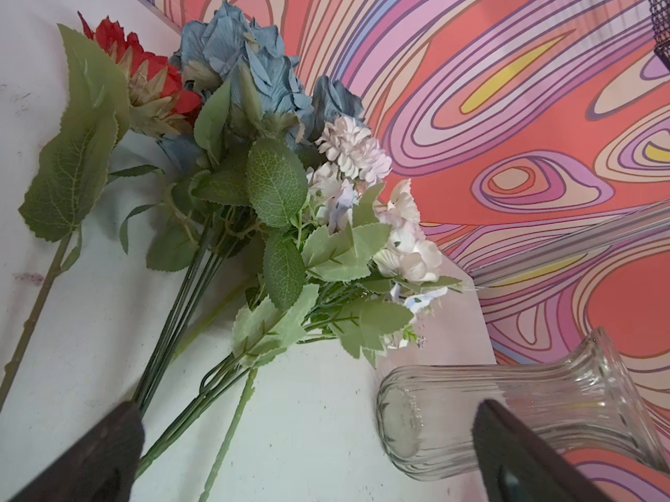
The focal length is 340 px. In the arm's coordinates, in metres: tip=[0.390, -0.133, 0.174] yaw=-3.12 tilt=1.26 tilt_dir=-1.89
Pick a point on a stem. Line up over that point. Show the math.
Stem: at (13, 365)
Where the gripper would land: (82, 467)
Offset right in the picture ~ -0.048 m
Offset up in the picture ~ 0.039 m
Picture right, in the arm's axes = (cos(yaw), sin(yaw)) = (cos(-3.12), sin(-3.12)) = (-1.000, -0.022)
Picture up, in the arm's axes = (-sin(yaw), cos(yaw)) = (0.022, -1.000)
Move = offset right * picture right + offset up * picture up = -0.048 * (-1.000, -0.022) + 0.039 * (0.022, -1.000) = (0.049, -0.038) m
Goal = tip + move = (0.390, -0.133) + (0.049, -0.038) = (0.439, -0.171) m
Length of the move = sqrt(0.049**2 + (-0.038)**2) = 0.062 m
Lined up already (within 0.02 m)? 0.062 >= 0.02, so no
